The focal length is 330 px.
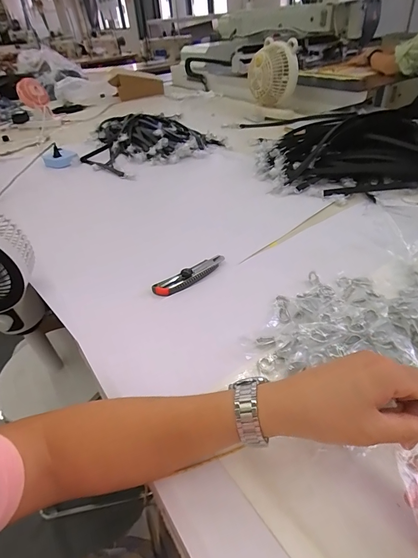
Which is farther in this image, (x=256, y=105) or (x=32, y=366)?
(x=256, y=105)

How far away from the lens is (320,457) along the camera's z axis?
336 mm

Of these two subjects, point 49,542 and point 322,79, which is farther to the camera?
point 322,79

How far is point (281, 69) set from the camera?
122.6cm

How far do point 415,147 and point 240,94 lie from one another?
99.7cm

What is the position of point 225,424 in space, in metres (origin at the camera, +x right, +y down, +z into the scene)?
(0.016, 0.140, 0.314)

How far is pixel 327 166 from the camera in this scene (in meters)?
0.856

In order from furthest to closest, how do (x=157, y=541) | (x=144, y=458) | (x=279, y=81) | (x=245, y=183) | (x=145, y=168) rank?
1. (x=279, y=81)
2. (x=145, y=168)
3. (x=245, y=183)
4. (x=157, y=541)
5. (x=144, y=458)

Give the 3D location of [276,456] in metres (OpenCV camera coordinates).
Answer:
(0.070, 0.184, 0.337)

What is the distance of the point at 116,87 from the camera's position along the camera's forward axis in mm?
2058

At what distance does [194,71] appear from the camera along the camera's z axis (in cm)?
192.4

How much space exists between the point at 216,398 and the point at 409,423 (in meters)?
0.169

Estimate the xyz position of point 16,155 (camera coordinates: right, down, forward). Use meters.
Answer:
(-0.787, -0.504, 1.332)

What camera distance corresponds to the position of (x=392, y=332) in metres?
0.438

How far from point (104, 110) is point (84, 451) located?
6.532ft

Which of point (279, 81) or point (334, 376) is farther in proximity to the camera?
point (279, 81)

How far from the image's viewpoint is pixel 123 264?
1.125 metres

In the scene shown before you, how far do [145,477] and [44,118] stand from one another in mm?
1875

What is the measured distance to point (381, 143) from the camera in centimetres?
83.7

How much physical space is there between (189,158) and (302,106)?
549 millimetres

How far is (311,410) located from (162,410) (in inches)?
5.71

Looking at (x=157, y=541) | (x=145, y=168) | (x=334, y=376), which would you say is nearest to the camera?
(x=334, y=376)

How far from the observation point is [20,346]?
921 mm
